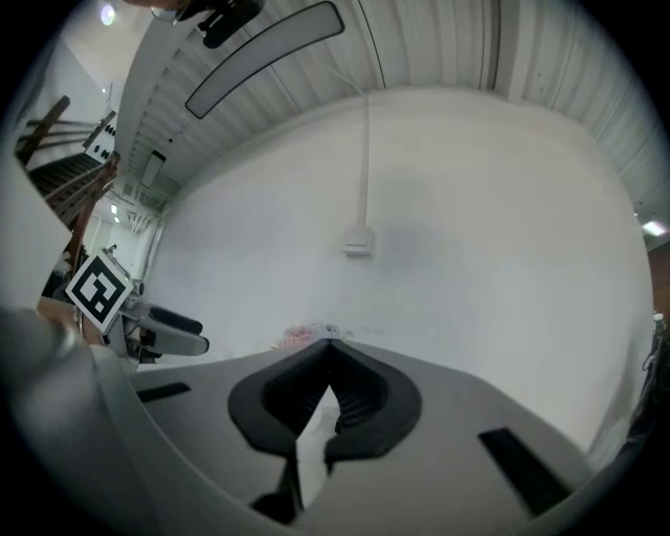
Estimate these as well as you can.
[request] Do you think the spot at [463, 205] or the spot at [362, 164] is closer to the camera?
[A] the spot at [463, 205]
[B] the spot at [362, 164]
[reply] [A]
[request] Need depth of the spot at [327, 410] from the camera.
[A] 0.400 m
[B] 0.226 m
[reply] [A]
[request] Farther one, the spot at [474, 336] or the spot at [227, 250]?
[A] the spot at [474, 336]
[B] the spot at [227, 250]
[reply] [B]
